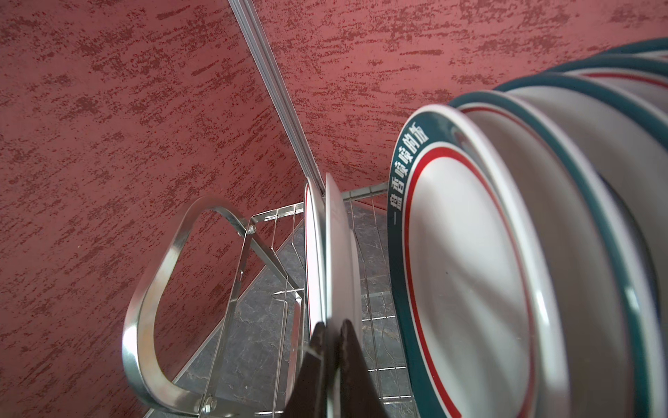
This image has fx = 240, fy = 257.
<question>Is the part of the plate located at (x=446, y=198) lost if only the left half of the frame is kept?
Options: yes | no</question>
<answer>yes</answer>
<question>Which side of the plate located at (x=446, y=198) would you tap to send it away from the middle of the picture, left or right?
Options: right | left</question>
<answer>left</answer>
